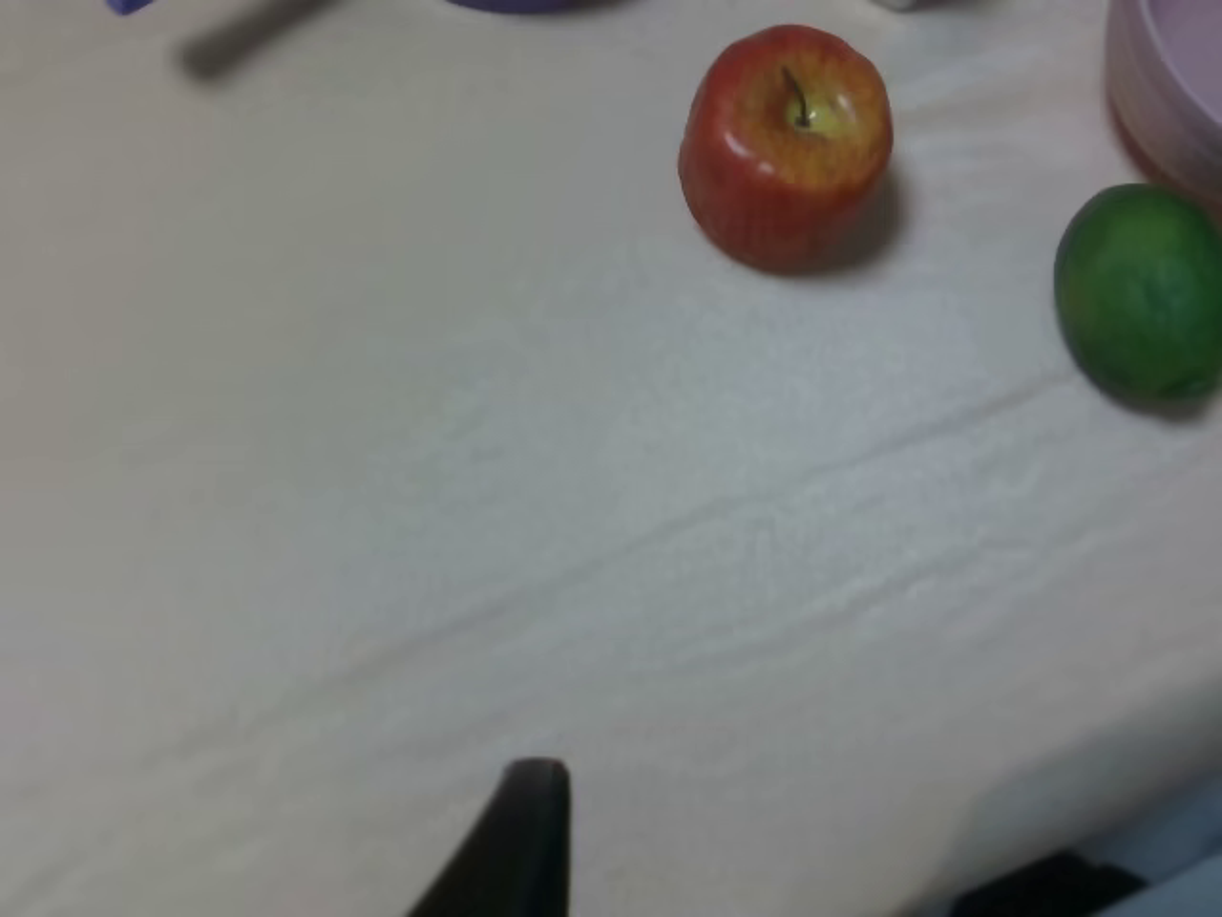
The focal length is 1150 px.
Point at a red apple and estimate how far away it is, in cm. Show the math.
Location: (785, 144)
Opposite edges: (724, 254), (842, 39)
Span in pixels = sqrt((842 - 724)^2 + (254 - 39)^2) = 245 px
Actual span ≈ 8.3 cm
Depth = focal length * actual span / span in pixels = 1150 * 8.3 / 245 = 39.0 cm
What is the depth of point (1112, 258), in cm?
39.5
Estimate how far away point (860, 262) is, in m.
0.44
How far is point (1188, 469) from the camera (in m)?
0.43
